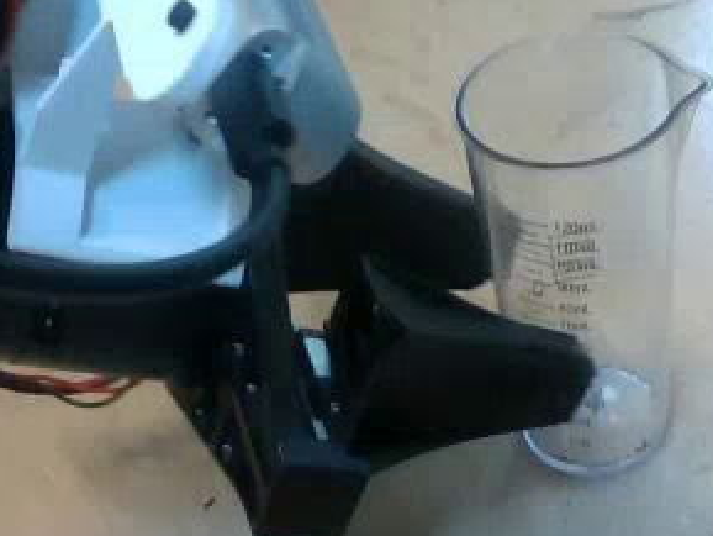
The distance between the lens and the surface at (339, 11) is 60 centimeters.
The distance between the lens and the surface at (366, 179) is 38 centimeters.
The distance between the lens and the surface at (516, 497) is 41 centimeters.
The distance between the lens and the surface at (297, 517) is 30 centimeters.
